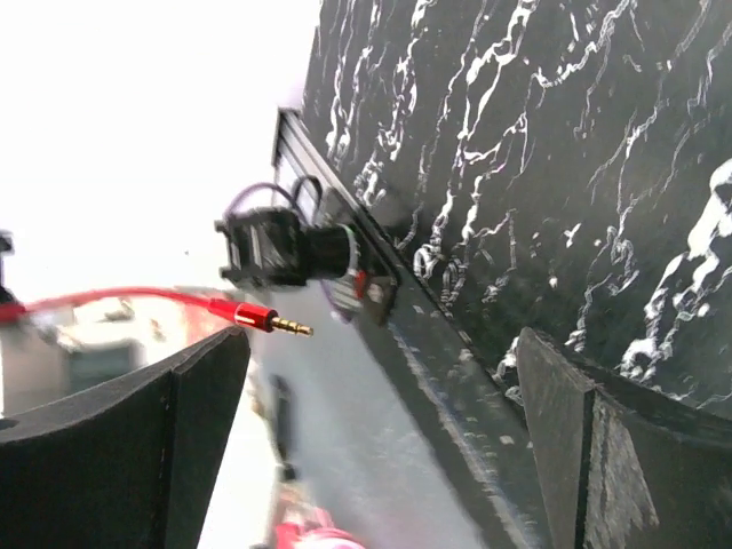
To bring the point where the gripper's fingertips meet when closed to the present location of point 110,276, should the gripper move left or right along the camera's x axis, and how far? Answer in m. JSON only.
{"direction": "left", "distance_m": 0.241}

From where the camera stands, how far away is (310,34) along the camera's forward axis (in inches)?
26.64

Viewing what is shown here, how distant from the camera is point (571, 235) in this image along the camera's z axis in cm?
30.6

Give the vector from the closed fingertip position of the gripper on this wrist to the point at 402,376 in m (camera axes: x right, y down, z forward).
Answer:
(0.033, 0.086, 0.358)

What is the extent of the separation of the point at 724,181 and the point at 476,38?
224mm

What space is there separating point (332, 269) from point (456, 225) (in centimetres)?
18.3

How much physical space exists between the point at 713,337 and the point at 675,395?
0.038 meters

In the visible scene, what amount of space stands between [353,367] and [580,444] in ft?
1.727

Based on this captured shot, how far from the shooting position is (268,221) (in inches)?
19.62

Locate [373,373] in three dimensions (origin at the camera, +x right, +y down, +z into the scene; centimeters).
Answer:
(0.9, 11.3, 56.4)

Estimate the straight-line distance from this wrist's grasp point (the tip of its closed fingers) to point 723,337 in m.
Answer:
0.187

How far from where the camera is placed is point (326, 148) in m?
0.650

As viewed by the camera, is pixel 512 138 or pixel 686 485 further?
pixel 512 138

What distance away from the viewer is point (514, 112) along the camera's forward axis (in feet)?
1.134

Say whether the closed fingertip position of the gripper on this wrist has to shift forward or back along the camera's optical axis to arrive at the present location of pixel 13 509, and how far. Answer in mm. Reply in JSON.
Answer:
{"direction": "back", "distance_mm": 86}

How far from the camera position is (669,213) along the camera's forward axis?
247 millimetres

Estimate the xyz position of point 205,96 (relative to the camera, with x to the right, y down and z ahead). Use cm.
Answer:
(-22.6, -25.2, 72.2)

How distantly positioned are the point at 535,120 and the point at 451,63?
114mm

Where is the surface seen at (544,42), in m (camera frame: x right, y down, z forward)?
(0.118, -0.152, 0.317)

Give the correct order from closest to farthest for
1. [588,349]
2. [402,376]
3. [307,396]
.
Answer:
[588,349] → [402,376] → [307,396]

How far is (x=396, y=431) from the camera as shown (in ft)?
1.713

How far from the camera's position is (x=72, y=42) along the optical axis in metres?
0.625

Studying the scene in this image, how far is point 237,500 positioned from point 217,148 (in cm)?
74.0

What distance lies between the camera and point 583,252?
0.298 meters

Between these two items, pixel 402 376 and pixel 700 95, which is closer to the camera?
pixel 700 95

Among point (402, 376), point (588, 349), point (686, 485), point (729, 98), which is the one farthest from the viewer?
point (402, 376)

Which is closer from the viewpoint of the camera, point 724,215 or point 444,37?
point 724,215
